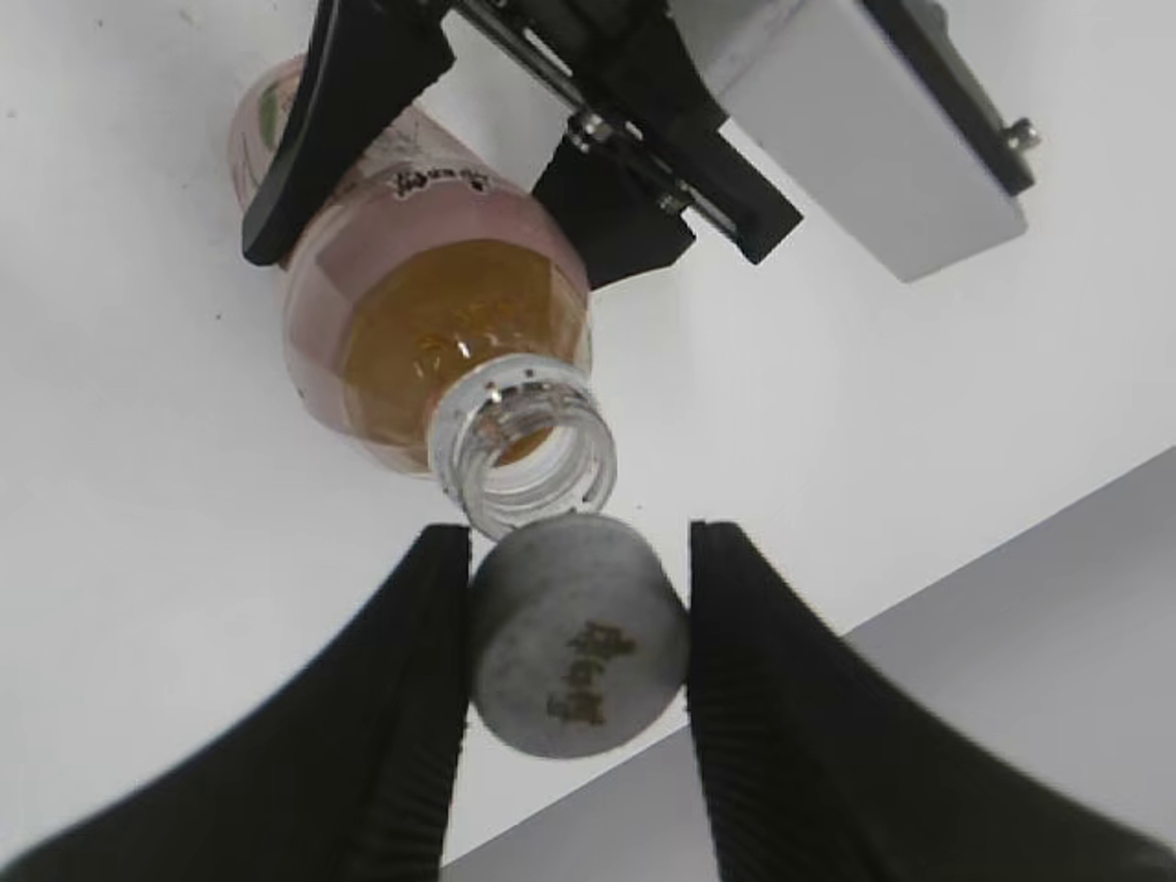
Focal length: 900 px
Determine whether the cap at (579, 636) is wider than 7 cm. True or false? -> false
